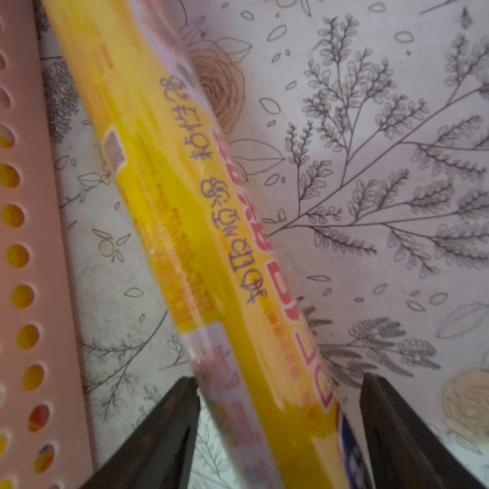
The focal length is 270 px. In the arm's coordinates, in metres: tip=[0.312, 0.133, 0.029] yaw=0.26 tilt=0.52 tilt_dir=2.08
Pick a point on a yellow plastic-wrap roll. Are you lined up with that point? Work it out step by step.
Yellow plastic-wrap roll: pixel (259, 369)
Spot straight below the gripper: (279, 397)
Error right in the image ≈ -0.004 m
Error up in the image ≈ 0.016 m
Image right, in the arm's axes = (cos(yaw), sin(yaw)) = (cos(0.26), sin(0.26)) = (0.966, 0.257)
Image up, in the arm's axes = (-sin(yaw), cos(yaw)) = (-0.257, 0.966)
Move = error right × image right + error up × image up = -0.004 × (0.966, 0.257) + 0.016 × (-0.257, 0.966) = (-0.008, 0.014) m
New position = tip + move = (0.312, 0.133) + (-0.008, 0.014) = (0.304, 0.147) m
Length of the move = √((-0.008)² + 0.014²) = 0.016 m
Lined up (within 0.02 m)? 0.016 < 0.02, so yes
